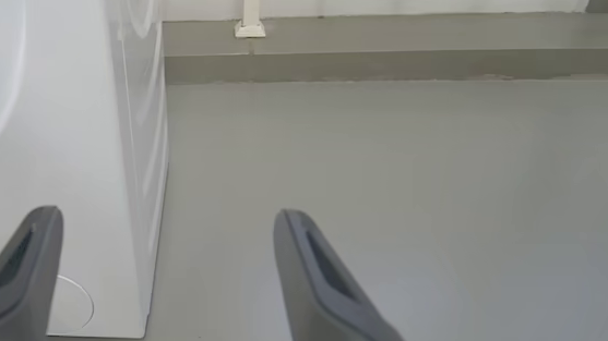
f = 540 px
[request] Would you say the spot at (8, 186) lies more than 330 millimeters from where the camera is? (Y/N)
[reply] Y.
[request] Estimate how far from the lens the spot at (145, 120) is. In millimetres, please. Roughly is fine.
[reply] 607
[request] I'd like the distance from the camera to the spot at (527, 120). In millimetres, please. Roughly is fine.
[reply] 1161
